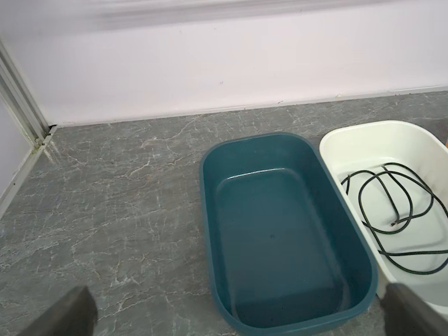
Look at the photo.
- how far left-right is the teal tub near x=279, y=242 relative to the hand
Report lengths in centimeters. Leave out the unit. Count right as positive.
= 6.4
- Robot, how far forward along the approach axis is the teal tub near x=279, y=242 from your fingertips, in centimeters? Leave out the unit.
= 21.8
